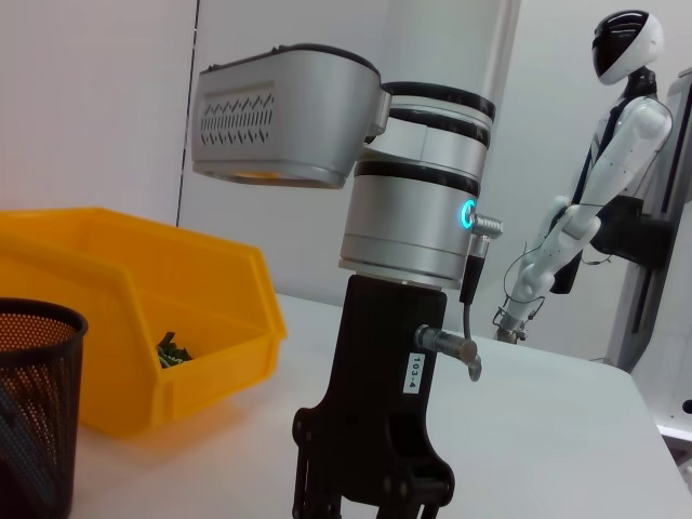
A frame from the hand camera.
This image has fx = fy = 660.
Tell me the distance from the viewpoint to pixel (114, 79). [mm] Estimated at 709 millimetres.
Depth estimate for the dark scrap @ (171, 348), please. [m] Somewhere near 0.524 metres.
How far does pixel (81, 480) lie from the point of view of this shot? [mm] I'd say 379 millimetres.
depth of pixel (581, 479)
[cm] It's 47.1 centimetres away.
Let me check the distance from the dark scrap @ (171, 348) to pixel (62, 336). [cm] Around 17.2 centimetres.
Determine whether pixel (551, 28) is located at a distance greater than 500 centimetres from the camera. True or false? false
